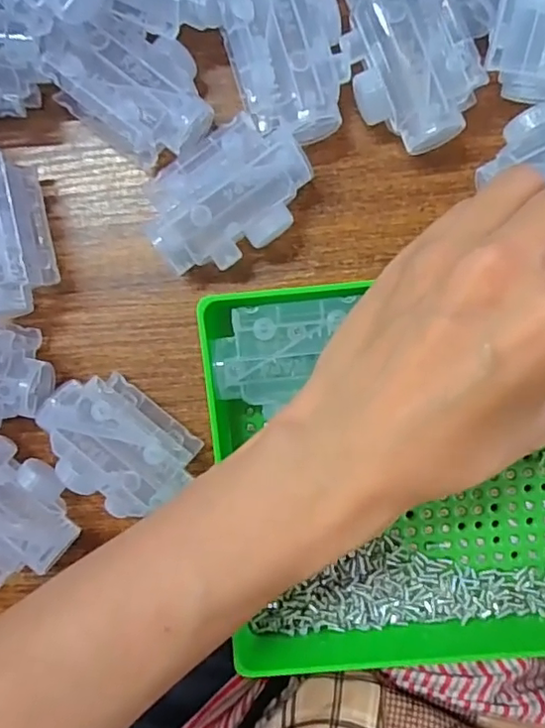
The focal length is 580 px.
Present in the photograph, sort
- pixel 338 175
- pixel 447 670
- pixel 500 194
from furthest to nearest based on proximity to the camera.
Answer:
1. pixel 447 670
2. pixel 338 175
3. pixel 500 194

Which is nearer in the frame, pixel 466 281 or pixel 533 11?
pixel 466 281

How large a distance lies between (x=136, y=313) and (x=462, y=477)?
0.153 metres

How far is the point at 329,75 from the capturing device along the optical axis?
22.7 centimetres

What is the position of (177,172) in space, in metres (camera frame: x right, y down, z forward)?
(-0.037, -0.075, 0.224)

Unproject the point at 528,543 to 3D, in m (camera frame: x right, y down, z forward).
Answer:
(0.108, 0.075, 0.242)

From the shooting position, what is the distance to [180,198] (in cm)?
22.6

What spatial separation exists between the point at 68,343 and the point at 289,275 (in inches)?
4.06

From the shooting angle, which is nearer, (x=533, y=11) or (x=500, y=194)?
(x=500, y=194)

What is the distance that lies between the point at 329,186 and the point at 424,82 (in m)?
0.054

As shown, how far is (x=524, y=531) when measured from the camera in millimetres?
242

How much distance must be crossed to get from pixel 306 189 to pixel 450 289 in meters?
0.105

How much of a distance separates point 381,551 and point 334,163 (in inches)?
6.64

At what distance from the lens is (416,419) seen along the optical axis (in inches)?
6.70

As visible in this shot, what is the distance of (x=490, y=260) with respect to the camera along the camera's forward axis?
0.162 m

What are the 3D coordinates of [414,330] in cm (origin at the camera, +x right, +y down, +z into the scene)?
(4.3, -1.0, 17.3)

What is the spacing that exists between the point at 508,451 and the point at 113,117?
19.0 cm

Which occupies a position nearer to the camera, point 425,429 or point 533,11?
point 425,429

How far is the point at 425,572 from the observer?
243 millimetres

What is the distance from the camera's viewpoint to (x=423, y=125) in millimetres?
227

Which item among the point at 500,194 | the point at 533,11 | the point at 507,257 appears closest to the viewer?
the point at 507,257

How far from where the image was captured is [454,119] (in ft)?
0.752

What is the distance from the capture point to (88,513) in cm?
26.3
